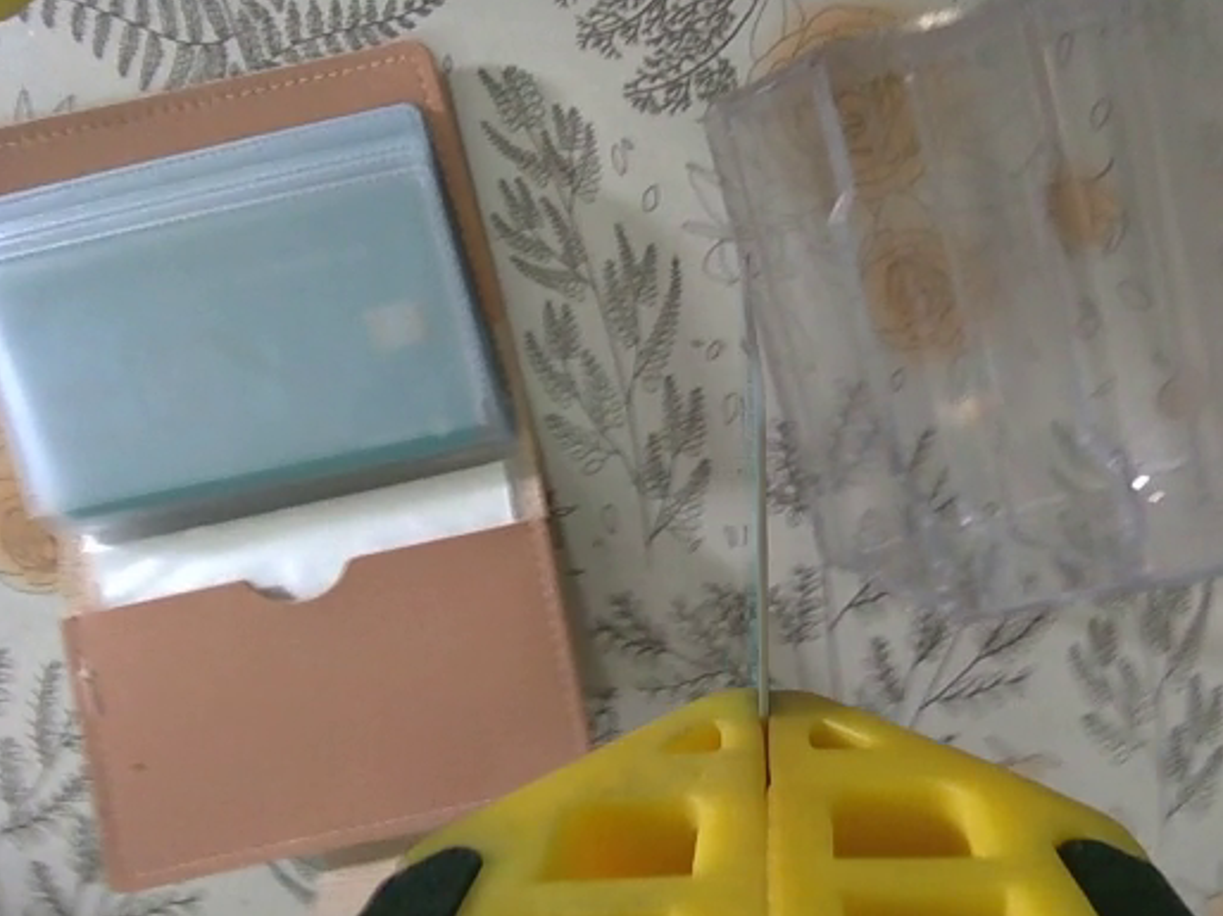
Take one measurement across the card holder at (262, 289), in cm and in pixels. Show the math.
Real size ≈ 7.2 cm
Opposite edges: (193, 150), (276, 505)
Size in the image = sqrt((276 - 193)^2 + (505 - 150)^2) = 365 px
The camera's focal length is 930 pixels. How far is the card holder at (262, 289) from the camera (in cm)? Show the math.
Depth = focal length * real size / size in the image = 930 * 7.2 / 365 = 18.3 cm
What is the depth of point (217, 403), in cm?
18.4
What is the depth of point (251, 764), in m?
0.191
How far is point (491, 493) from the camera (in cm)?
19.5
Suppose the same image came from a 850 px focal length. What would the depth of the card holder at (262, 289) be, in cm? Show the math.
Depth = focal length * real size / size in the image = 850 * 7.2 / 365 = 16.8 cm
